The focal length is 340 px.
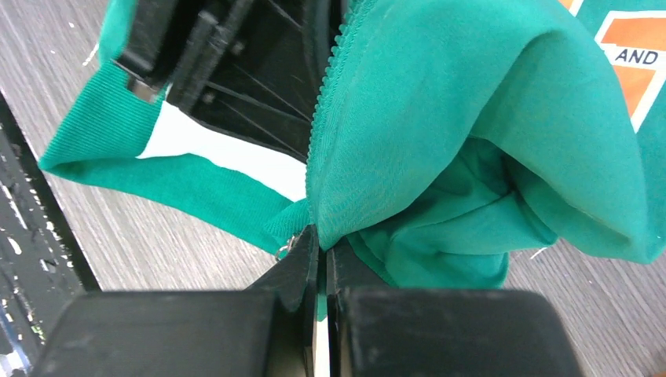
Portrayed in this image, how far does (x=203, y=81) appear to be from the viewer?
12.1cm

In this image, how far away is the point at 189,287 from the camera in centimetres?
22.5

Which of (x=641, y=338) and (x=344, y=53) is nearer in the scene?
(x=344, y=53)

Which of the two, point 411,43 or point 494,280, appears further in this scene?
point 494,280

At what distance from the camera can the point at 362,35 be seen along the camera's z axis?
0.10 metres

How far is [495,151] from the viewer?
0.17 metres

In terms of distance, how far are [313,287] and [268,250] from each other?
138 millimetres

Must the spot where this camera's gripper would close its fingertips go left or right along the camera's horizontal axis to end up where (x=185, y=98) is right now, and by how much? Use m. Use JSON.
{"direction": "left", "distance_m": 0.051}

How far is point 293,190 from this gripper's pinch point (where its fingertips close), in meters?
0.07

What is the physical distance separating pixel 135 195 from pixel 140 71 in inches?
5.60

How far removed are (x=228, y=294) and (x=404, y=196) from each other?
0.09 meters

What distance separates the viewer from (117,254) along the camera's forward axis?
23.0 centimetres

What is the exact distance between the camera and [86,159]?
0.635 feet

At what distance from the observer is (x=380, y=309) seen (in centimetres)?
3.3

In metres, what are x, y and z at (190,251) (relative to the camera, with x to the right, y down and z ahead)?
(-0.092, 0.039, 0.226)

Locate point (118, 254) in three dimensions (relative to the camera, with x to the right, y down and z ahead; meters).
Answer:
(-0.144, 0.042, 0.230)

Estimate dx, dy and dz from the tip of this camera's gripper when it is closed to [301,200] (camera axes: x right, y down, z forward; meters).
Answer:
(-0.013, -0.013, 0.059)

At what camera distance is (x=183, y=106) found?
13.1 cm

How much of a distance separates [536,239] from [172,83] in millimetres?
179

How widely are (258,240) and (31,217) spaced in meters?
0.17

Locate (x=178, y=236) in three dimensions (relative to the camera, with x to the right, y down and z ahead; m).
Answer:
(-0.101, 0.029, 0.227)

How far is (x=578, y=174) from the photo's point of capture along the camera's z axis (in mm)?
121

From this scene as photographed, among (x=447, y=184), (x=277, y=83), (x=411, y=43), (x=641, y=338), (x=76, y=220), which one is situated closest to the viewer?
(x=411, y=43)

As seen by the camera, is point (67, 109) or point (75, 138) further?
point (67, 109)

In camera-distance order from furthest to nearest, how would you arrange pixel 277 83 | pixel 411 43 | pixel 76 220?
pixel 76 220 → pixel 277 83 → pixel 411 43

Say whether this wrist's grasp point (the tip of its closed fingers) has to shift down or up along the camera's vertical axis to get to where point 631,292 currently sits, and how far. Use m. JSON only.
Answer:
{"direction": "down", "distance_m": 0.042}

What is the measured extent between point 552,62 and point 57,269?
0.30m
